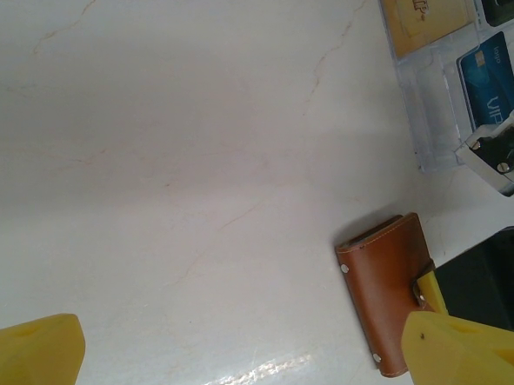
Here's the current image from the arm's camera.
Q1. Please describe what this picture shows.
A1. The picture shows a pale, glossy surface with faint reddish veins, with a brown wallet-like item, a clear plastic holder containing cards and a black object towards the right, and yellow gripper fingers at the lower corners.

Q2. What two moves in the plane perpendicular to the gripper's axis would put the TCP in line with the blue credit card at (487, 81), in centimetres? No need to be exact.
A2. right 19, up 4

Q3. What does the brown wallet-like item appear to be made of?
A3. It appears to be made of leather or a leather-like material.

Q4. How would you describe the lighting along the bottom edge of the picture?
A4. A bright patch of glare reflects off the glossy surface near the bottom edge.

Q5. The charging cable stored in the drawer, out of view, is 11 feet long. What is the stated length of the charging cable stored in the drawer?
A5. The charging cable is stated to be 11 feet long.

